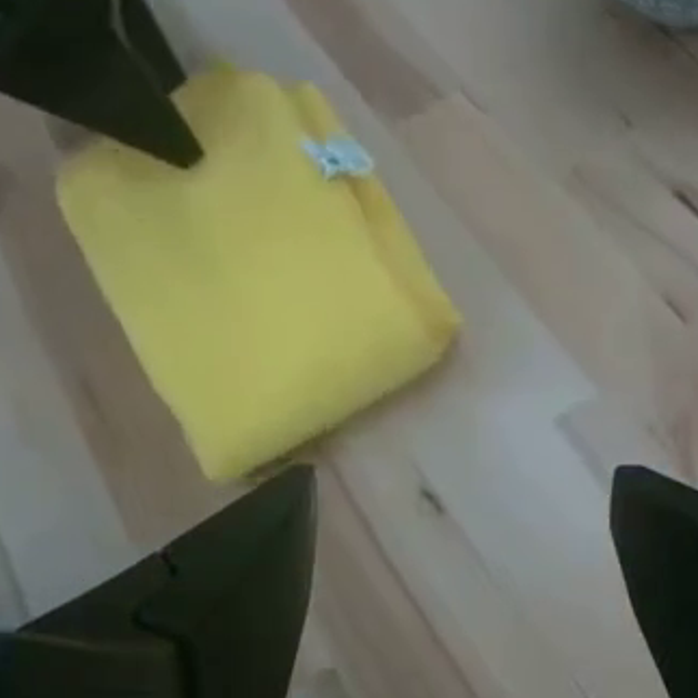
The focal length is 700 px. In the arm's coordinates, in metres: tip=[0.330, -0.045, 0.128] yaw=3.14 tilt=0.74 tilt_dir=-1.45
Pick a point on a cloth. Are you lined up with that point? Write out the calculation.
Cloth: pixel (282, 307)
Where the gripper would land if lowered vertically: (475, 574)
Offset right in the picture ~ -0.066 m
Offset up in the picture ~ 0.092 m
Picture right, in the arm's axes = (cos(yaw), sin(yaw)) = (cos(3.14), sin(3.14)) = (-1.000, 0.002)
Picture up, in the arm's axes = (-sin(yaw), cos(yaw)) = (-0.002, -1.000)
Move = offset right * picture right + offset up * picture up = -0.066 * (-1.000, 0.002) + 0.092 * (-0.002, -1.000) = (0.066, -0.092) m
New position = tip + move = (0.330, -0.045) + (0.066, -0.092) = (0.396, -0.137) m
Distance to move = sqrt(0.066**2 + (-0.092)**2) = 0.113 m
Lined up (within 0.02 m)? 0.113 >= 0.02, so no
